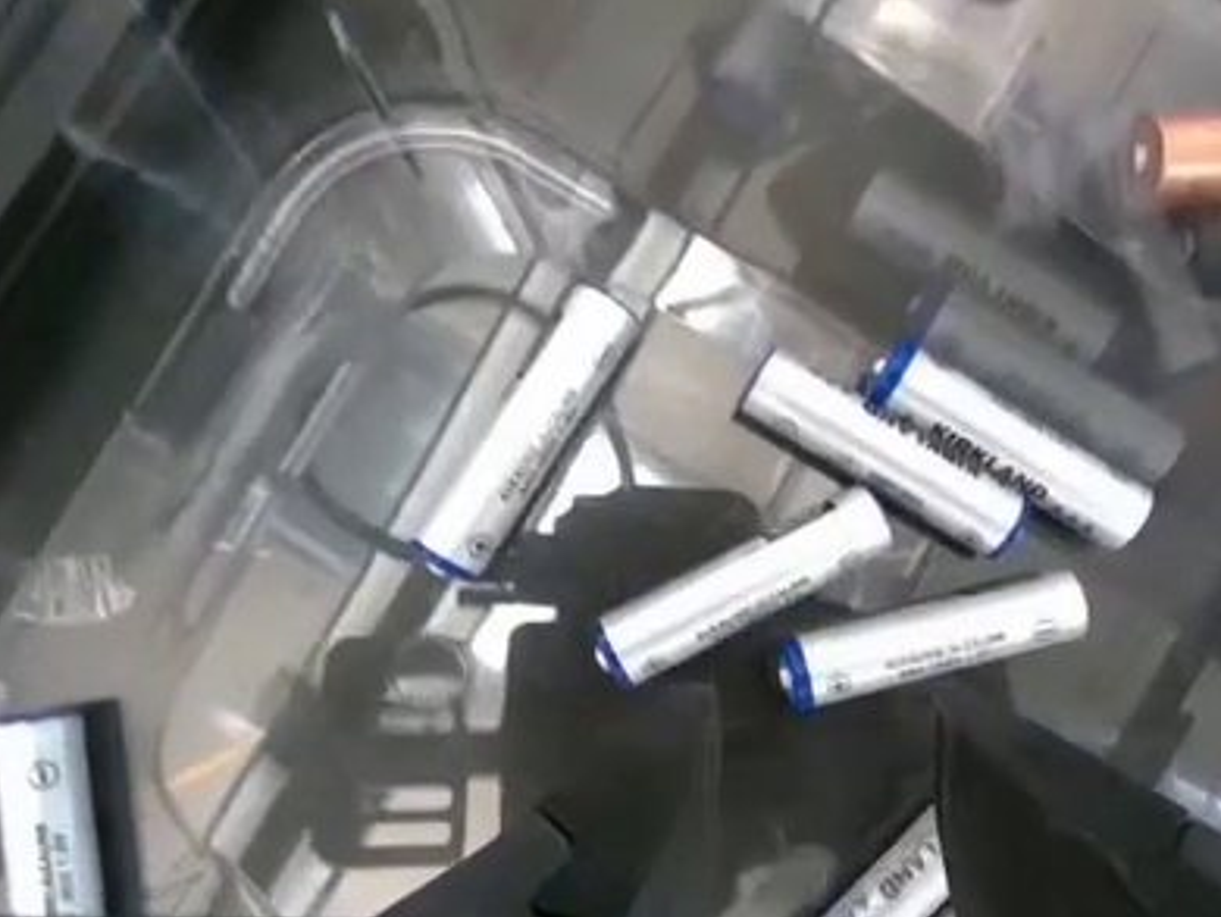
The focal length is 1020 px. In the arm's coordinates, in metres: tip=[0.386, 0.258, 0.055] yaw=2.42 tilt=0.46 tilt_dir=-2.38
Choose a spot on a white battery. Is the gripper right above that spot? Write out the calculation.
White battery: pixel (771, 571)
Spot straight below the gripper: (795, 724)
Gap right in the picture ≈ -0.004 m
Gap up in the picture ≈ 0.022 m
Picture right, in the arm's axes = (cos(yaw), sin(yaw)) = (cos(2.42), sin(2.42)) = (-0.751, 0.661)
Picture up, in the arm's axes = (-sin(yaw), cos(yaw)) = (-0.661, -0.751)
Move = gap right * picture right + gap up * picture up = -0.004 * (-0.751, 0.661) + 0.022 * (-0.661, -0.751) = (-0.012, -0.019) m
Target = tip + move = (0.386, 0.258) + (-0.012, -0.019) = (0.374, 0.239) m
Distance to move = sqrt((-0.012)^2 + (-0.019)^2) = 0.022 m
Lined up (within 0.02 m)? 0.022 >= 0.02, so no
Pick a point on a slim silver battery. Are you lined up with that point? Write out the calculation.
Slim silver battery: pixel (799, 408)
Spot straight below the gripper: (795, 724)
Gap right in the picture ≈ -0.001 m
Gap up in the picture ≈ 0.045 m
Picture right, in the arm's axes = (cos(yaw), sin(yaw)) = (cos(2.42), sin(2.42)) = (-0.751, 0.661)
Picture up, in the arm's axes = (-sin(yaw), cos(yaw)) = (-0.661, -0.751)
Move = gap right * picture right + gap up * picture up = -0.001 * (-0.751, 0.661) + 0.045 * (-0.661, -0.751) = (-0.029, -0.034) m
Target = tip + move = (0.386, 0.258) + (-0.029, -0.034) = (0.357, 0.224) m
Distance to move = sqrt((-0.029)^2 + (-0.034)^2) = 0.045 m
Lined up (within 0.02 m)? 0.045 >= 0.02, so no
